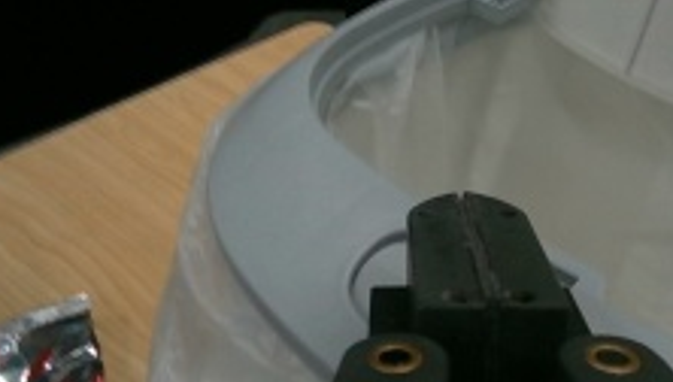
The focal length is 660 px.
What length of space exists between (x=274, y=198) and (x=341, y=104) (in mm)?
64

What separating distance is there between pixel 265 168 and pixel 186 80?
1.830 ft

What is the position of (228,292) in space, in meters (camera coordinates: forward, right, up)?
(0.130, -0.021, -0.020)

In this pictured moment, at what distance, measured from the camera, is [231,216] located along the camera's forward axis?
0.135m

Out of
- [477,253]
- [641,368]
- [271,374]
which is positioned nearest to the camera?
[641,368]

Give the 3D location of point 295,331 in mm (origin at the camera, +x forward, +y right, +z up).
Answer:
(114, -7, -24)

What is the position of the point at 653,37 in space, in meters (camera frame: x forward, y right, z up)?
(0.210, 0.105, 0.051)

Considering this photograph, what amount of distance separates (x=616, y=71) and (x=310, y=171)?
138mm

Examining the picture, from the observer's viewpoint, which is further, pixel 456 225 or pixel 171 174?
pixel 171 174

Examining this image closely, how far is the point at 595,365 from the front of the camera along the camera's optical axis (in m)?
0.067

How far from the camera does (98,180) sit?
0.552 meters

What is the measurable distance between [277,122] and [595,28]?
0.131 m

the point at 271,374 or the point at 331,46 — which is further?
the point at 331,46

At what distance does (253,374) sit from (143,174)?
0.454m

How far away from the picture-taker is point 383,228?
12.0 centimetres

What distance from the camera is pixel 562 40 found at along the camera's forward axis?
23.4cm

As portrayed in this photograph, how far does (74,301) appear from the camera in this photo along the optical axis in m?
0.416

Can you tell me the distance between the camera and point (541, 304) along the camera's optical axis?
7.4cm

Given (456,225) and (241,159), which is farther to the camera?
(241,159)

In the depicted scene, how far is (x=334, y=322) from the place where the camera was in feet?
0.337

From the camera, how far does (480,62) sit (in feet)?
0.785

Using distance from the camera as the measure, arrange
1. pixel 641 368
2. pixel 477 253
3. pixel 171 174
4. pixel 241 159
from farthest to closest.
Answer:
pixel 171 174, pixel 241 159, pixel 477 253, pixel 641 368

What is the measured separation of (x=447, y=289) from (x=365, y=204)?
0.165ft
